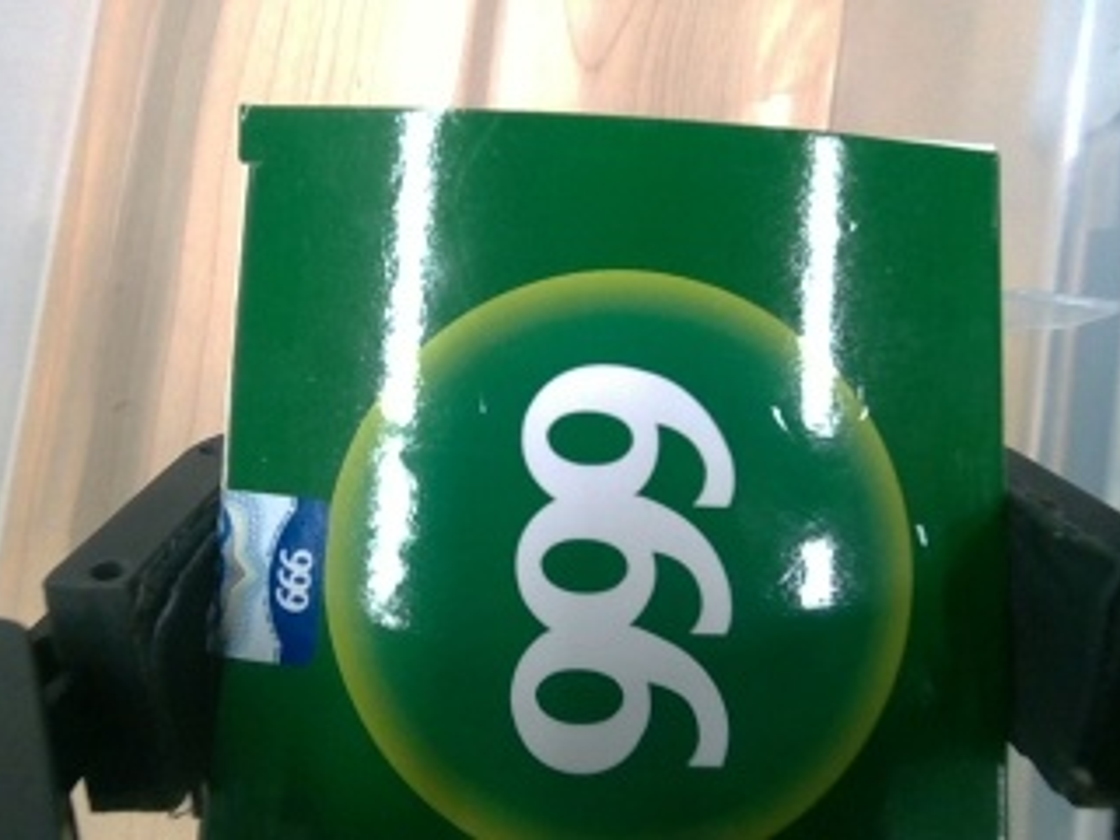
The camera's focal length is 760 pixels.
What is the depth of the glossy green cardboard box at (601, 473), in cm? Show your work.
Real size ≈ 7.4 cm
Edge pixels: (230, 472), (1000, 476)
Size in the image = √((1000 - 230)² + (476 - 472)²) = 770 px
Distance from the camera = focal length · real size / size in the image = 760 · 7.4 / 770 = 7.3 cm
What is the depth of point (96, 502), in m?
0.196
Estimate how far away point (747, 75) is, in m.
0.194
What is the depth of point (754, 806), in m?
0.070
